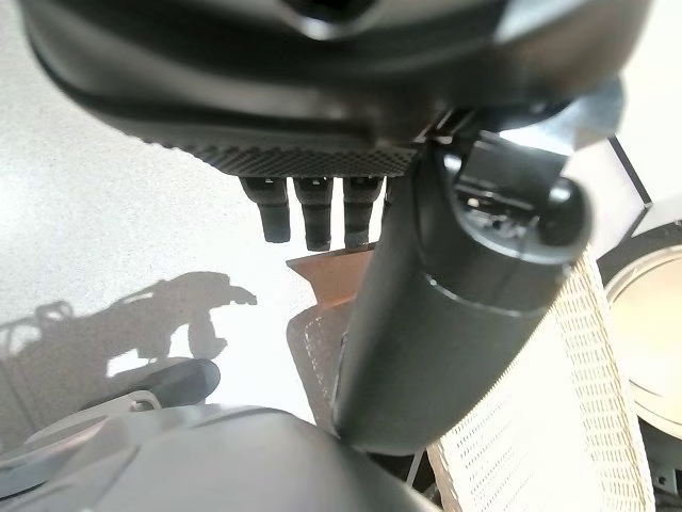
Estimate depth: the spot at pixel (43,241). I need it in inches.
19.9 in
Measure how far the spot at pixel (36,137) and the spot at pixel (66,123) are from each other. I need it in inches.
1.8 in
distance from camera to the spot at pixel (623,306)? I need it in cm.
54.8 cm
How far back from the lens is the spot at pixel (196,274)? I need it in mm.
599 mm
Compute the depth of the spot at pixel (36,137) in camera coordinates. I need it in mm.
531 mm
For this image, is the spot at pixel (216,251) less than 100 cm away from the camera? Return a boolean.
true
